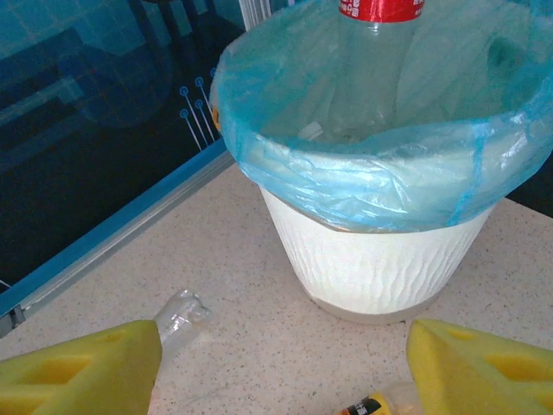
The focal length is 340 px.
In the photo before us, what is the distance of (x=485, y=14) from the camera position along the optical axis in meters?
0.30

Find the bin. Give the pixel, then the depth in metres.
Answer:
[371,259], 0.285 metres

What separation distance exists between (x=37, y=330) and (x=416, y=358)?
1.980 ft

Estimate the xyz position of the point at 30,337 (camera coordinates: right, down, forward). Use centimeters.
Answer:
(-37.5, 19.2, 50.7)

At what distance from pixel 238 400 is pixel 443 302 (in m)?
0.28

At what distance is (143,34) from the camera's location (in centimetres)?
54.0

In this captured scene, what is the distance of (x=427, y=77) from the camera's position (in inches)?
14.73

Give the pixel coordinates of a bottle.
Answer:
(380,10)

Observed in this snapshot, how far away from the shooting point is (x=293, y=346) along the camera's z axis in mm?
431

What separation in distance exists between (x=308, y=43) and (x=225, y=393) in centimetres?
41.2

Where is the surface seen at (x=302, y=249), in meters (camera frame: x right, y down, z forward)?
(0.025, 0.038, 0.333)

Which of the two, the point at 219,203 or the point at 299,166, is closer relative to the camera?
the point at 299,166

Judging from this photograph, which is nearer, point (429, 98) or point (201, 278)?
point (429, 98)

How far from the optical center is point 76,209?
607 mm

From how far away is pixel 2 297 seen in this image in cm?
58.0

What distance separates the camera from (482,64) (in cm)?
32.5

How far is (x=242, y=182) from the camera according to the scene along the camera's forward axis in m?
0.64

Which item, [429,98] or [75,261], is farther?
[75,261]

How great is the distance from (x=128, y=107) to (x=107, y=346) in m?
0.59
